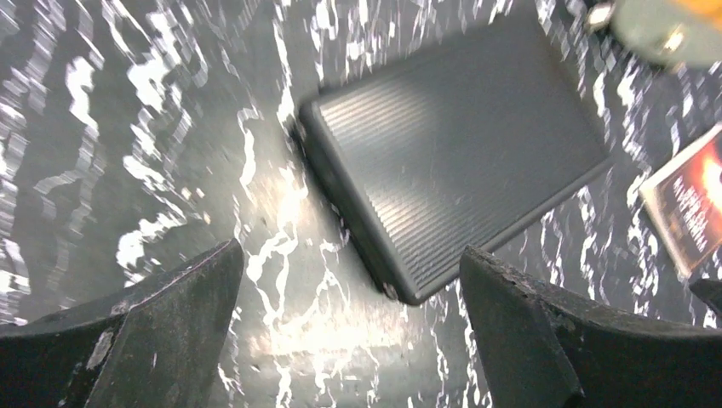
Q1. How far do you reckon the point at (564, 58) is from the point at (616, 25)? Report lengths in inches. Leave out the unit.
A1. 2.7

Q2. Pick the farther one: the point at (602, 180) or the point at (99, 35).
A2. point at (602, 180)

Q3. Estimate how far from the lens the point at (227, 97) is. Report lengths in inches. Leave out the unit.
A3. 13.9

Q4. Checking: how far is the point at (564, 58) from my camera right now? Report lengths in inches. Leave out the unit.
A4. 19.3

Q5. camera to the point at (616, 25) distance pls
Report lengths in inches. Leave out the unit.
A5. 18.5

